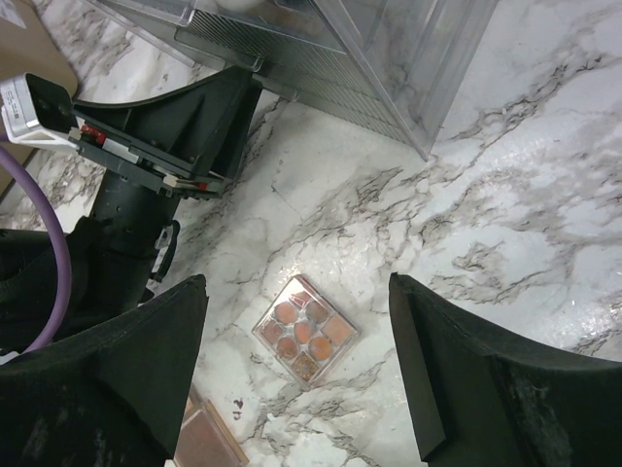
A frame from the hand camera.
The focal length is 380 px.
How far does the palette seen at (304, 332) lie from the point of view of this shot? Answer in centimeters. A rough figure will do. Roughly 31 cm.
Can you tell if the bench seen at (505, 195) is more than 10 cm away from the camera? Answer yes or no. yes
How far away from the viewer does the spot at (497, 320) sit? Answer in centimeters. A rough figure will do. About 26 cm.
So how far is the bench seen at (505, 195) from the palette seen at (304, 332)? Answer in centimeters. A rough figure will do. roughly 18 cm
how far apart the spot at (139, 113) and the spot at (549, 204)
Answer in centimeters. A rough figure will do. Roughly 28 cm.
